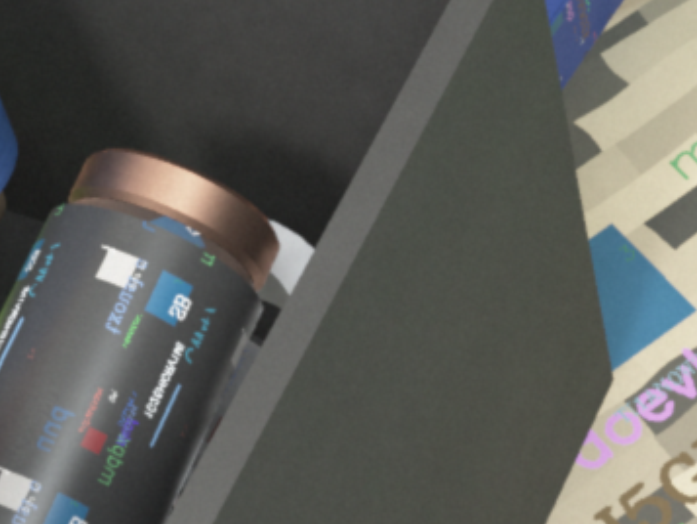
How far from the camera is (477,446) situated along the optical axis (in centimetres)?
70.8

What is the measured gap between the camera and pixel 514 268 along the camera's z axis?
27.30 inches

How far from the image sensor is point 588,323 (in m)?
0.771

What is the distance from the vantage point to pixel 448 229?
2.095 ft

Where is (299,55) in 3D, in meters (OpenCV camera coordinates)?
(-0.013, -0.057, 0.713)

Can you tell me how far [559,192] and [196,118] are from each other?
0.122 metres

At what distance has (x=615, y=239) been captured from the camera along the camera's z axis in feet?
2.761

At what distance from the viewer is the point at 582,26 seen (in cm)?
87.2

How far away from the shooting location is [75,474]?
25.67 inches

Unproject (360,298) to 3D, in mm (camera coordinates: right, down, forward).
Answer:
(3, 8, 598)

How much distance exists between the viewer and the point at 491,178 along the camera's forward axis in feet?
2.154

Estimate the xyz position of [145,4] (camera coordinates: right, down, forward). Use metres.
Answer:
(-0.057, -0.072, 0.728)

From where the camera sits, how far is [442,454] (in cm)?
68.3
